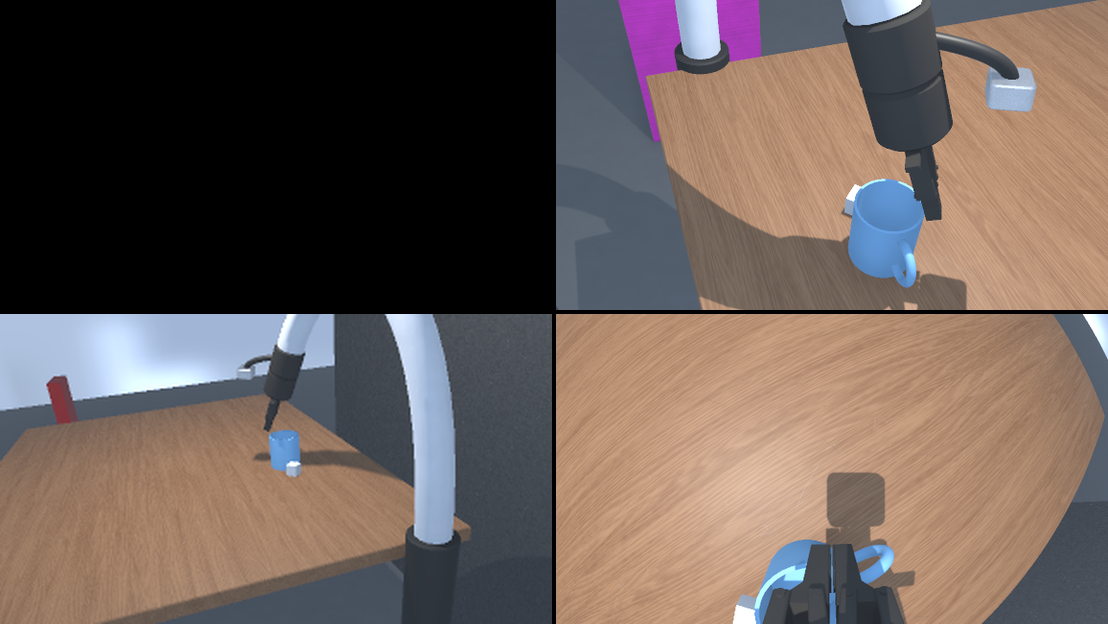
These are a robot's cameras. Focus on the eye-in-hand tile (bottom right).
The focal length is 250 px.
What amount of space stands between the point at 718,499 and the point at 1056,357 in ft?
2.169

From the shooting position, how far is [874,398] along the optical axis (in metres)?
0.249

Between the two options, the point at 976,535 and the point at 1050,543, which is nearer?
the point at 976,535

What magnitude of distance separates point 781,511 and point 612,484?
0.202 m

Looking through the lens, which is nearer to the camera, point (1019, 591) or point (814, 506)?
point (814, 506)

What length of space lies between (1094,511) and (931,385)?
0.809 meters

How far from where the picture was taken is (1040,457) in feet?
0.931

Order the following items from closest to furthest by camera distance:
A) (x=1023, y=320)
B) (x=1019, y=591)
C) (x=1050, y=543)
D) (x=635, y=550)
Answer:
(x=635, y=550), (x=1023, y=320), (x=1019, y=591), (x=1050, y=543)

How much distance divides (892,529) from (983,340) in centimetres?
31.1

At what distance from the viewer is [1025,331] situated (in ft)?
1.042

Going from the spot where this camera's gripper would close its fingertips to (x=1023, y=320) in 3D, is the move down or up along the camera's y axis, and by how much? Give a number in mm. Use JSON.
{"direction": "up", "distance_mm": 350}

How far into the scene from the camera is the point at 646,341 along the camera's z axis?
0.714 feet

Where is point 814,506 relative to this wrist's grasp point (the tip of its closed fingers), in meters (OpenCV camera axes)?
(-0.016, -0.013, 0.095)

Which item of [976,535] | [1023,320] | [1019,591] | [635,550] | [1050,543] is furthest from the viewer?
[1050,543]

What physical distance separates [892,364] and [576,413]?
0.416m

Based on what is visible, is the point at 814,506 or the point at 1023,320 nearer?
the point at 814,506

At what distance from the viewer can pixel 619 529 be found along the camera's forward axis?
19.4 centimetres

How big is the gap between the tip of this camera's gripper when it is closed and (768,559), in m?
0.109

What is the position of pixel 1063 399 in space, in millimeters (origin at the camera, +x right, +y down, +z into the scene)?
(456, -139, 316)

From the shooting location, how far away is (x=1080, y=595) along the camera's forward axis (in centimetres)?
31.7

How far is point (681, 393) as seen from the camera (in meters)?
0.220

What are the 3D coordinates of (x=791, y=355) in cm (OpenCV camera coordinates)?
(-4.4, -12.1, 24.1)

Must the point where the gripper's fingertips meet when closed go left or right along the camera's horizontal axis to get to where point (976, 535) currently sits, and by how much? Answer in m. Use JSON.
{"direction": "right", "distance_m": 0.173}

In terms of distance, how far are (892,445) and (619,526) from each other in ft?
1.031

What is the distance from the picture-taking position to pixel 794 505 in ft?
0.742

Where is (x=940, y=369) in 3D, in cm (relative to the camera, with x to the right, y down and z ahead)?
(13.4, -12.4, 26.7)

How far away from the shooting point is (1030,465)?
0.278 m
